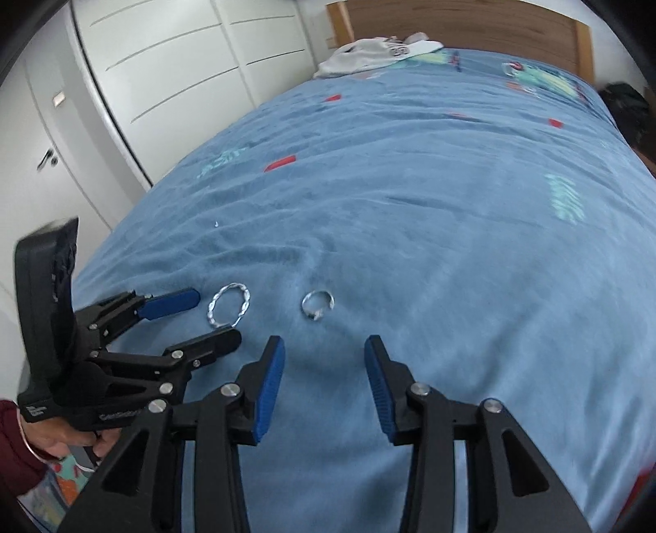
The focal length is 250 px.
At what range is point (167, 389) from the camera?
0.094 metres

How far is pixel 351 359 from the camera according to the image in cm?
13.4

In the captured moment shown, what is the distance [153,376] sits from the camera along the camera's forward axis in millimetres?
105

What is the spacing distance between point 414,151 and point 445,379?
0.246 metres

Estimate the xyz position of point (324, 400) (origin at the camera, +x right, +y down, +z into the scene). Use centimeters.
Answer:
(0.0, 6.7, 12.4)

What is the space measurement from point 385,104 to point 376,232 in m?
0.380

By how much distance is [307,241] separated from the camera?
0.199m

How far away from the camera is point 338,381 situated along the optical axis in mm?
129

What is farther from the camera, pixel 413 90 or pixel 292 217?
pixel 413 90

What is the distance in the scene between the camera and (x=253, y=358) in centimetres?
15.0

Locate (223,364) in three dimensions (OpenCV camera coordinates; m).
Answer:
(-0.067, 0.059, 0.152)

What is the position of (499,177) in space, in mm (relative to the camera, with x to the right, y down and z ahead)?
(177, -100, 195)

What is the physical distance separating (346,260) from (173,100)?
1.148 meters

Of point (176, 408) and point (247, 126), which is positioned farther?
point (247, 126)

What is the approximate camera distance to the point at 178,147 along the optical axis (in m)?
0.866

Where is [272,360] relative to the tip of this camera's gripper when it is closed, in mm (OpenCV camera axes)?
(-22, -2, -32)

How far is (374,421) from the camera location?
11.1 cm

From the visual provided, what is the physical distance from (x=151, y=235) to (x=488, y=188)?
426 mm

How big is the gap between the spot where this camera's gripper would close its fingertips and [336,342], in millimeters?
15

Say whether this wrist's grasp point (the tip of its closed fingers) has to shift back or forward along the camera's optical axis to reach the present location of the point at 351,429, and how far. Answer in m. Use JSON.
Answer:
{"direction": "back", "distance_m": 0.018}

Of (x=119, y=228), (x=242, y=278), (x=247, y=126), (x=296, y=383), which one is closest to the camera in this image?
(x=296, y=383)

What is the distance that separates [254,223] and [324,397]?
0.576 feet

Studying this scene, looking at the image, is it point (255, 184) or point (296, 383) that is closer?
point (296, 383)

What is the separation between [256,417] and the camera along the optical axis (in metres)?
0.067

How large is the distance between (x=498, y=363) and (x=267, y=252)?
7.24 inches

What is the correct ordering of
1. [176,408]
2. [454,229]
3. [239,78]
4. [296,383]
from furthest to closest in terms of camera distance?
[239,78]
[454,229]
[296,383]
[176,408]

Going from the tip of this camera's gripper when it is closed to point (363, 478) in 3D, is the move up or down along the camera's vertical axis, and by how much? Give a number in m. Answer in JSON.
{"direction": "down", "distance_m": 0.062}
